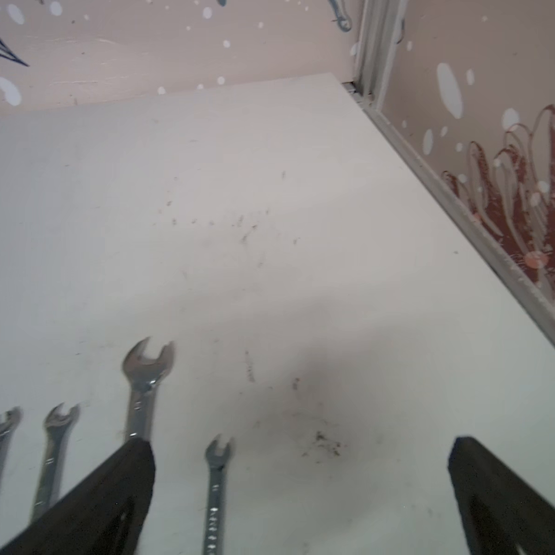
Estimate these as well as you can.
Give the lateral move that would center the gripper on the smallest wrench at (215, 484). Report lengths in cm. A rough figure will do.
Estimate: 5 cm left.
How far in front of the tool tip does the smallest wrench at (215, 484) sit along the gripper's axis, ignoring sideways offset? Report lengths in cm. A rough figure will do.
I'd say 5 cm.
